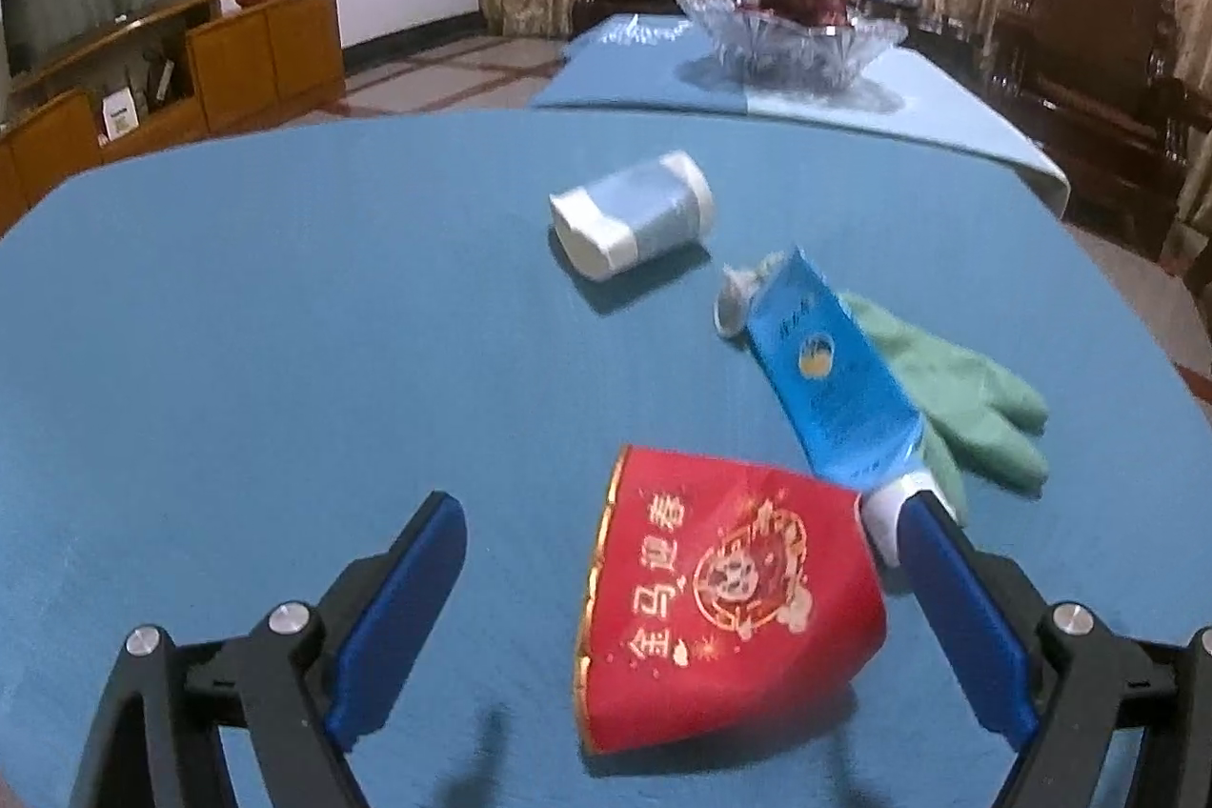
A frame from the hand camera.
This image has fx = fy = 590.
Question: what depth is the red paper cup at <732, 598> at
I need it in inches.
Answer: 4.9 inches

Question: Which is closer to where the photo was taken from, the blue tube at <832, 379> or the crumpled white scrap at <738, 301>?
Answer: the blue tube

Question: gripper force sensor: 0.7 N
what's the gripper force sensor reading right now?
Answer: 0.7 N

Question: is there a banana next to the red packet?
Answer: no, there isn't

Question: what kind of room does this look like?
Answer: a living or dining room

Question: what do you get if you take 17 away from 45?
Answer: 45 minus 17 is 28.

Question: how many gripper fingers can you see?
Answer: two

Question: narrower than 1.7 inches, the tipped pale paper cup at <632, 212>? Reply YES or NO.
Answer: NO

